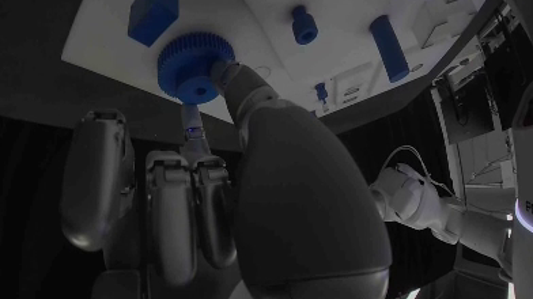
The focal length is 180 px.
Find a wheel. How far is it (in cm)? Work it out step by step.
Position in the image: (195, 65)
Edge pixels: (177, 98), (207, 33)
Apparent size = sqrt((207 - 177)**2 + (98 - 33)**2) = 72 px
True size ~ 4.6 cm
Depth = focal length * true size / apparent size = 180 * 4.6 / 72 = 11.5 cm
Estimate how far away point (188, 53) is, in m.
0.11
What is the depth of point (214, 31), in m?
0.11
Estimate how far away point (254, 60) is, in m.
0.15
